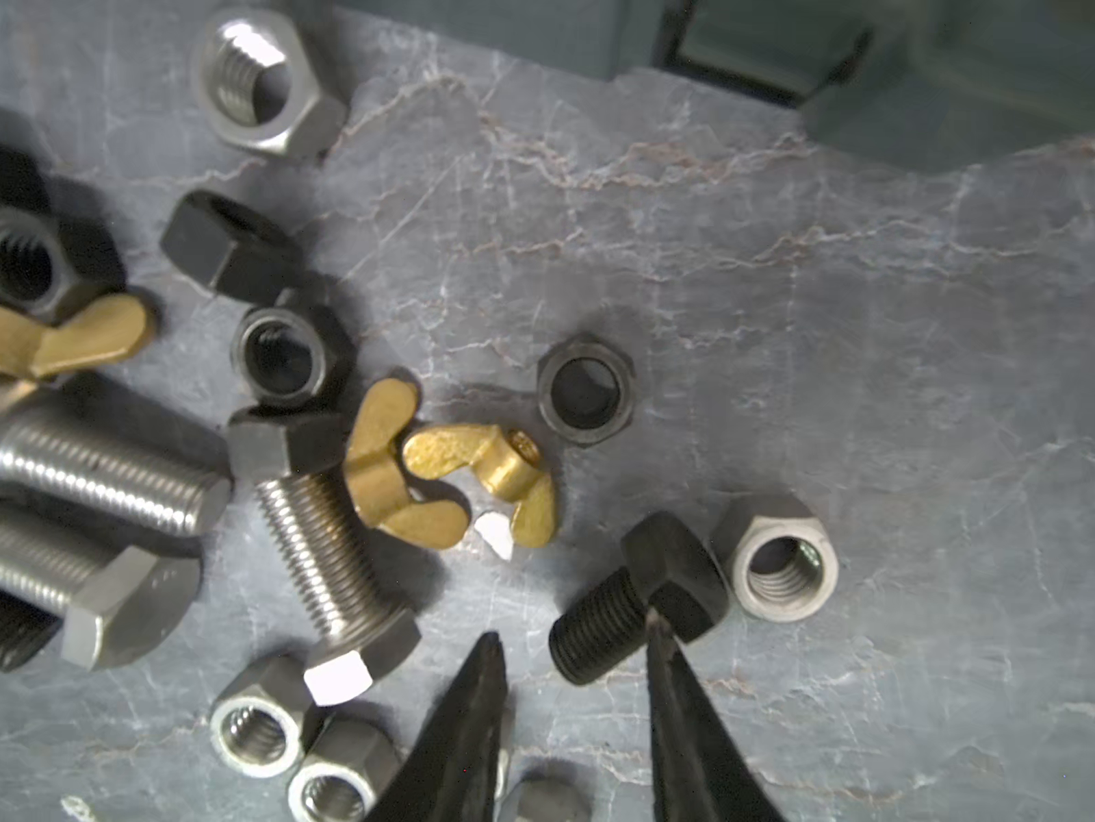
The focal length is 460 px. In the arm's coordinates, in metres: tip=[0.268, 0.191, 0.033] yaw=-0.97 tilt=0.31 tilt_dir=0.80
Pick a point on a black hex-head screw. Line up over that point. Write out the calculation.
Black hex-head screw: pixel (588, 643)
Spot straight below the gripper: (587, 632)
Offset right in the image ≈ 0.001 m
Offset up in the image ≈ -0.002 m
Image right, in the arm's axes = (cos(yaw), sin(yaw)) = (cos(-0.97), sin(-0.97)) = (0.565, -0.825)
Image up, in the arm's axes = (-sin(yaw), cos(yaw)) = (0.825, 0.565)
Move = offset right * image right + offset up * image up = 0.001 * (0.565, -0.825) + (-0.002) * (0.825, 0.565) = (-0.001, -0.002) m
Goal = tip + move = (0.268, 0.191) + (-0.001, -0.002) = (0.267, 0.189) m
Length of the move = sqrt((-0.001)^2 + (-0.002)^2) = 0.002 m
Lined up to begin with (within 0.02 m)? 0.002 < 0.02, so yes
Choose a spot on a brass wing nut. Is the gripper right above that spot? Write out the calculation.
Brass wing nut: pixel (502, 457)
Spot straight below the gripper: (587, 632)
Offset right in the image ≈ -0.018 m
Offset up in the image ≈ 0.039 m
Image right, in the arm's axes = (cos(yaw), sin(yaw)) = (cos(-0.97), sin(-0.97)) = (0.565, -0.825)
Image up, in the arm's axes = (-sin(yaw), cos(yaw)) = (0.825, 0.565)
Move = offset right * image right + offset up * image up = -0.018 * (0.565, -0.825) + 0.039 * (0.825, 0.565) = (0.022, 0.037) m
Goal = tip + move = (0.268, 0.191) + (0.022, 0.037) = (0.290, 0.228) m
Length of the move = sqrt(0.022^2 + 0.037^2) = 0.043 m
Lined up (within 0.02 m)? 0.043 >= 0.02, so no
